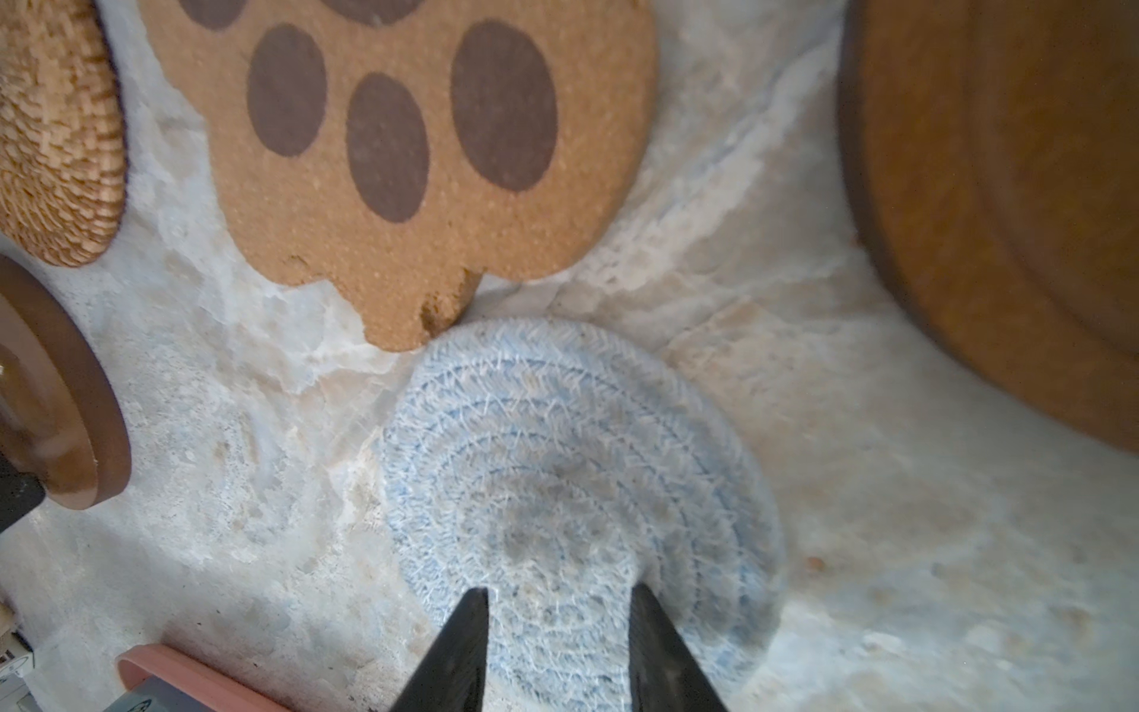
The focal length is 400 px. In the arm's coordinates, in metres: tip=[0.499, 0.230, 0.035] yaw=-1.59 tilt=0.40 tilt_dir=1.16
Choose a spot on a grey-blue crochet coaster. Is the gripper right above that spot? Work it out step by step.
Grey-blue crochet coaster: at (573, 493)
Spot straight below the gripper: (554, 590)
Gap right in the picture ≈ 0.004 m
Gap up in the picture ≈ 0.027 m
Picture right, in the arm's axes = (cos(yaw), sin(yaw)) = (cos(-1.59), sin(-1.59)) = (-0.019, -1.000)
Picture up, in the arm's axes = (-sin(yaw), cos(yaw)) = (1.000, -0.019)
Move = gap right × picture right + gap up × picture up = 0.004 × (-0.019, -1.000) + 0.027 × (1.000, -0.019) = (0.027, -0.005) m
New position = tip + move = (0.499, 0.230) + (0.027, -0.005) = (0.526, 0.225) m
Length of the move = √(0.027² + (-0.005)²) = 0.027 m
Lined up (within 0.02 m)? 0.027 ≥ 0.02, so no
